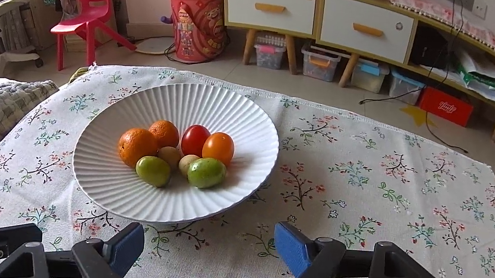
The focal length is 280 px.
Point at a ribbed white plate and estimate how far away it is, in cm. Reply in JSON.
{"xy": [107, 187], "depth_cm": 24.3}
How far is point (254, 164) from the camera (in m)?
0.256
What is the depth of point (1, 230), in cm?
12.5
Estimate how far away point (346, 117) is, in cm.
36.5
